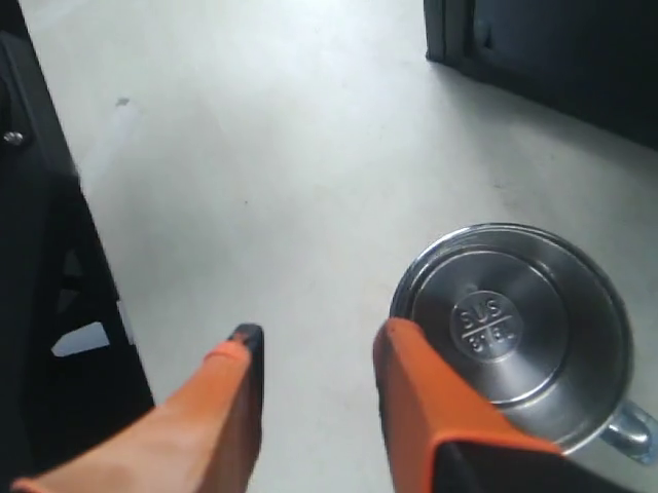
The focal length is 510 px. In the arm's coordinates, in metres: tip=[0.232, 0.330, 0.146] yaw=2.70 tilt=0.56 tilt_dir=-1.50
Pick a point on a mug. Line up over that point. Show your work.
Mug: at (512, 305)
Spot straight below the gripper: (405, 321)
Gap right in the image ≈ 0.053 m
Gap up in the image ≈ 0.010 m
Image right, in the arm's axes = (cos(yaw), sin(yaw)) = (cos(2.70), sin(2.70)) = (-0.904, 0.427)
Image up, in the arm's axes = (-sin(yaw), cos(yaw)) = (-0.427, -0.904)
Move = gap right × image right + gap up × image up = 0.053 × (-0.904, 0.427) + 0.010 × (-0.427, -0.904) = (-0.052, 0.014) m
Goal = tip + move = (0.232, 0.330) + (-0.052, 0.014) = (0.180, 0.344) m
Length of the move = √((-0.052)² + 0.014²) = 0.054 m
Lined up already (within 0.02 m)? 0.054 ≥ 0.02, so no
